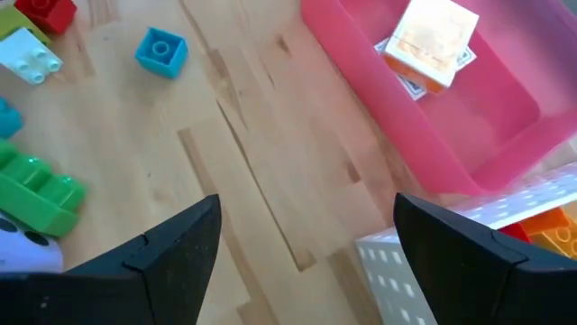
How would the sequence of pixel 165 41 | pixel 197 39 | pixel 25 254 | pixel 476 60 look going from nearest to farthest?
pixel 25 254 → pixel 165 41 → pixel 197 39 → pixel 476 60

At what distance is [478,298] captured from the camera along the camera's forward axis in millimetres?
67

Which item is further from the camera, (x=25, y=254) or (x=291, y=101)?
(x=291, y=101)

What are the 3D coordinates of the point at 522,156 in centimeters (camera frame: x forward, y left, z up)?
(24.1, -19.5, 0.5)

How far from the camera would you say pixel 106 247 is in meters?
0.23

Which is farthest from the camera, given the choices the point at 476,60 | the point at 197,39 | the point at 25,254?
the point at 476,60

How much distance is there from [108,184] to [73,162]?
36 mm

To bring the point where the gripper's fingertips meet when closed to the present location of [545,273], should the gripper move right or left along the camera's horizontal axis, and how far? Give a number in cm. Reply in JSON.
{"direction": "right", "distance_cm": 3.7}

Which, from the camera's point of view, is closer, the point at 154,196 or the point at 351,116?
the point at 154,196

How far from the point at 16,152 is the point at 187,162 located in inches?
5.05

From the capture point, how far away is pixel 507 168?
0.777 ft

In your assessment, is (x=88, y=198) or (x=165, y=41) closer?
(x=88, y=198)

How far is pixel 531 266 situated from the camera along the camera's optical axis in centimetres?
5.7

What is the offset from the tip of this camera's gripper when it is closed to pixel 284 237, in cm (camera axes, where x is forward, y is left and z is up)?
(13.7, 1.3, -4.5)

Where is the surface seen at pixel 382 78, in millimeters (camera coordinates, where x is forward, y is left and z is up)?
(233, -76, 66)

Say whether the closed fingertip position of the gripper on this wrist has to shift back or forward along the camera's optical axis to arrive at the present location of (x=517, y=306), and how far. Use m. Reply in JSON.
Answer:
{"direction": "back", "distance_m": 0.052}

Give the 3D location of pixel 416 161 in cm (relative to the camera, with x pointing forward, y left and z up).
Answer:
(25.6, -11.3, 0.1)

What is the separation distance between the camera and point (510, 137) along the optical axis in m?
0.29

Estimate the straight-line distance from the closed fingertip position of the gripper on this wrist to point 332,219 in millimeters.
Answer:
151

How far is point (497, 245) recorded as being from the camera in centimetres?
6.7

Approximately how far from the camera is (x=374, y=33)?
0.31 meters

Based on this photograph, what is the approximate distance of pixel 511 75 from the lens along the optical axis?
313mm

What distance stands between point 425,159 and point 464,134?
8.2 centimetres

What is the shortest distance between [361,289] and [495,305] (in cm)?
19.5

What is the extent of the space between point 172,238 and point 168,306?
1.5cm

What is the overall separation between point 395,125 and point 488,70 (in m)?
0.15

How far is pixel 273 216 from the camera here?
0.25 m
